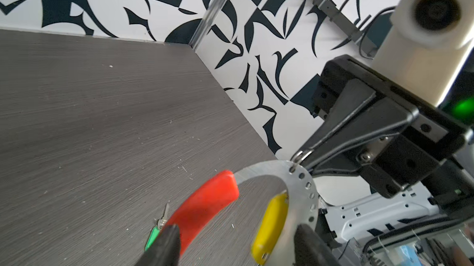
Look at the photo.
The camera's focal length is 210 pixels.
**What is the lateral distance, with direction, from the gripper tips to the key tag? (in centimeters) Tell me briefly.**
Should be 2.2 cm to the right.

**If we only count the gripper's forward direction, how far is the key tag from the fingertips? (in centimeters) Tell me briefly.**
Around 2.1 cm forward.

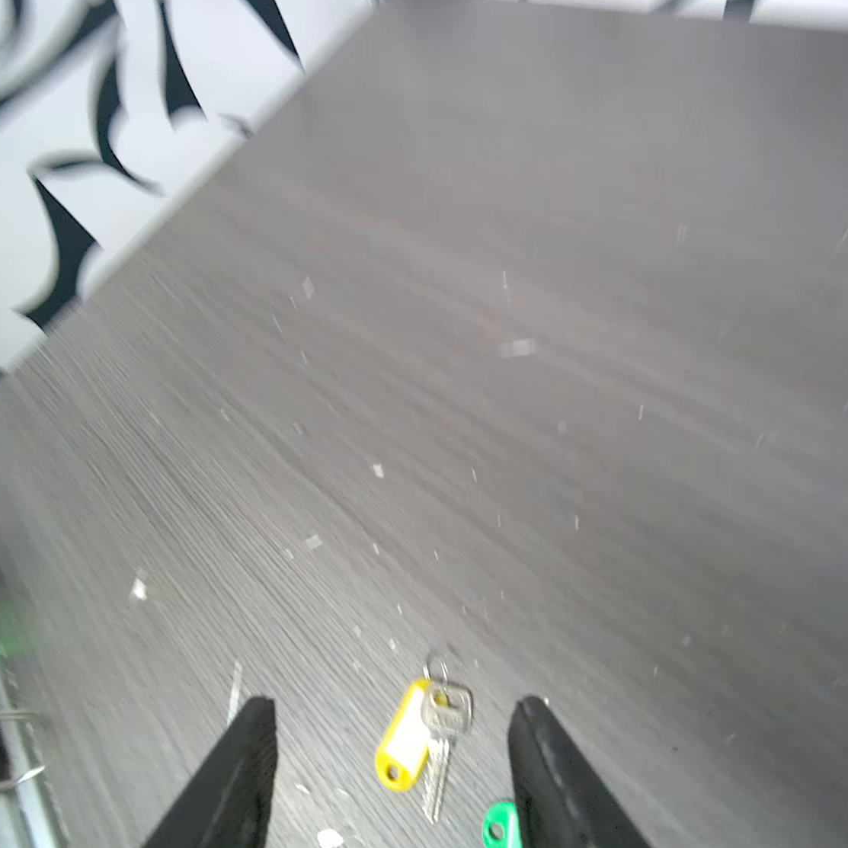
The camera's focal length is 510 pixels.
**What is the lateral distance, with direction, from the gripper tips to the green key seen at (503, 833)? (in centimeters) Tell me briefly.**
Should be 4.9 cm to the right.

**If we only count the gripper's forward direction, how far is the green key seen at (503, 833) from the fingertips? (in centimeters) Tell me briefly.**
Around 6.2 cm forward.

